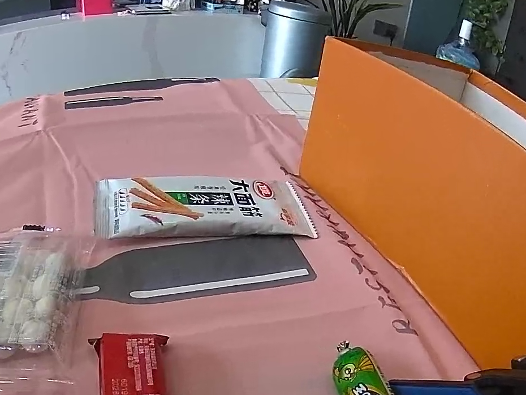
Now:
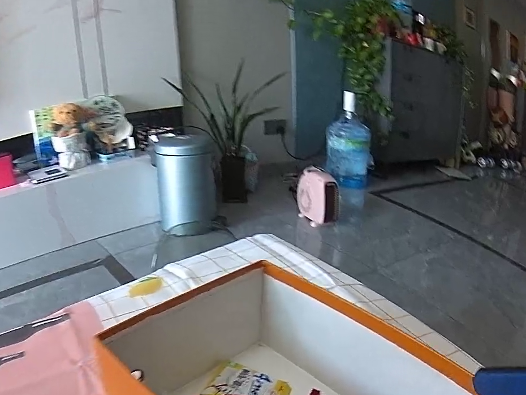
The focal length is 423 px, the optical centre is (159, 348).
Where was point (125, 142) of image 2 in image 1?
out of view
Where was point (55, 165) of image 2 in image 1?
[157, 3]
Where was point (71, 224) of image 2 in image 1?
[164, 61]
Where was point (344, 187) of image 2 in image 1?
hidden
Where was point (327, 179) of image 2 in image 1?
hidden
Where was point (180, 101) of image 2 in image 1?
out of view
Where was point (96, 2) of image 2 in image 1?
out of view
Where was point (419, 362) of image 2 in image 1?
out of view
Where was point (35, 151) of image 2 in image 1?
out of view
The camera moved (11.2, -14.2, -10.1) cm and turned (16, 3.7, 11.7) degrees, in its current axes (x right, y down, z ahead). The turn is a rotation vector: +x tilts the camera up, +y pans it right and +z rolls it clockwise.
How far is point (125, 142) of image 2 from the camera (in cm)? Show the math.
In image 1: out of view, so can't triangulate
Estimated depth ≈ 173.1 cm
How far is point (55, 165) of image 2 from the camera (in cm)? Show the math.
In image 1: (157, 3)
Lens distortion: too large to triangulate
Estimated depth ≈ 170.3 cm
